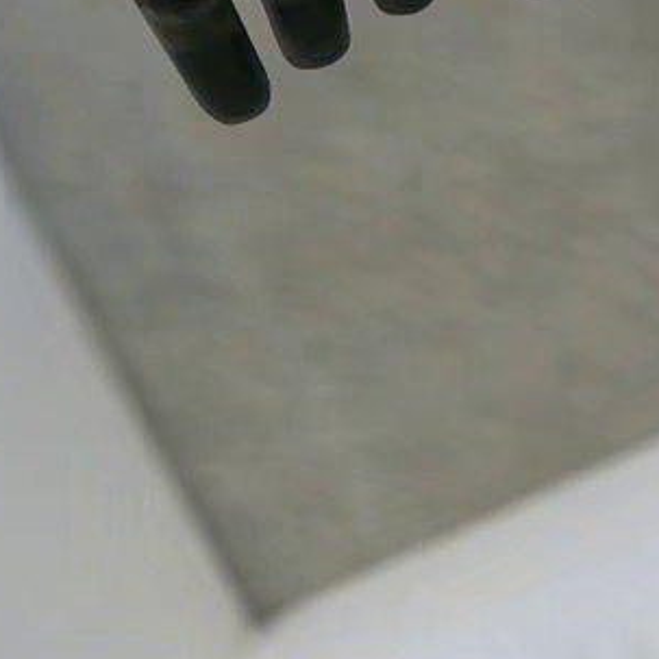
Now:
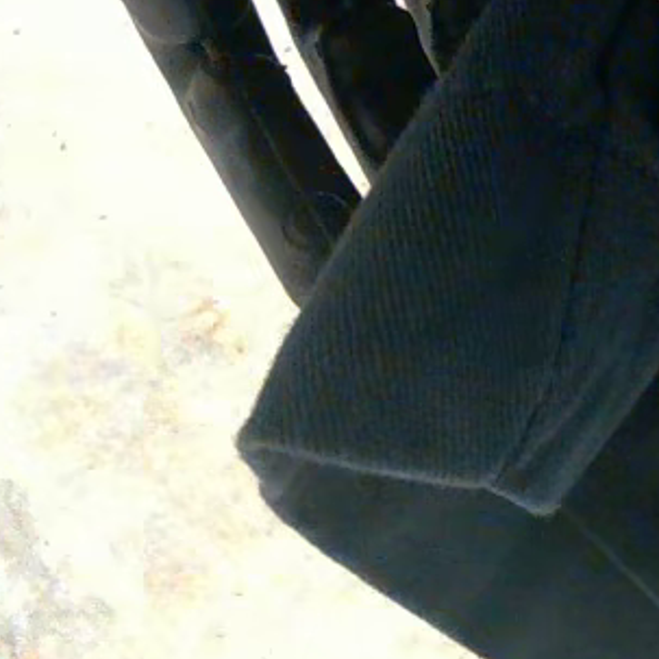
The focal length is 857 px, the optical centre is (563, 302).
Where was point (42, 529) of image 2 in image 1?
[182, 209]
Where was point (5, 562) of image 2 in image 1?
[146, 229]
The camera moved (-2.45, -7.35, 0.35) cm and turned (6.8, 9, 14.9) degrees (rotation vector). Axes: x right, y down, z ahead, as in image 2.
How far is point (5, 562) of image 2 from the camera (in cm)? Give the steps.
Match in image 1: (146, 229)
Lens distortion: too large to triangulate
Depth by eye ≈ 64.2 cm
